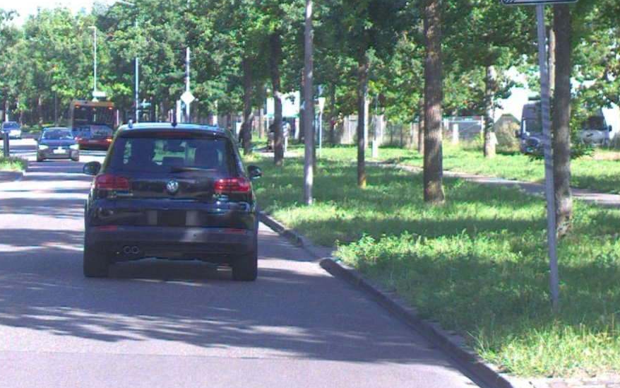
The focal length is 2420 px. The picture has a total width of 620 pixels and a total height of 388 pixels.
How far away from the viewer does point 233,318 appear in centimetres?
2069

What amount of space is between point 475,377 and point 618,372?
1477 mm

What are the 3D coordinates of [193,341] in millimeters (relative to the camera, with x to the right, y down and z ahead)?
(-887, 1109, 18321)

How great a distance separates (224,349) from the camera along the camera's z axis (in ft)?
58.3

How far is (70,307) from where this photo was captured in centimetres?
2127

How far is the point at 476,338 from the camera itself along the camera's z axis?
1792 centimetres

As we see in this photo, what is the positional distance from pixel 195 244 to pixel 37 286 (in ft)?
5.38

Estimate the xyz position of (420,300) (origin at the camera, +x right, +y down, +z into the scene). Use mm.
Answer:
(994, 942, 21760)

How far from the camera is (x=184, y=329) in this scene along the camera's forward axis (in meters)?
19.2

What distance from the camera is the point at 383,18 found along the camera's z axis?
49862mm

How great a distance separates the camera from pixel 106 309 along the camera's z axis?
21167mm

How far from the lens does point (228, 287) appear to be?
24580mm

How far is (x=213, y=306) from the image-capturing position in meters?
21.8

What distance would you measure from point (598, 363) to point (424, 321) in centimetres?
550

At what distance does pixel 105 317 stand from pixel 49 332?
1626 mm

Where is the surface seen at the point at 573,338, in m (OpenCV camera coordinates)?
(1.76, 0.96, 16.25)
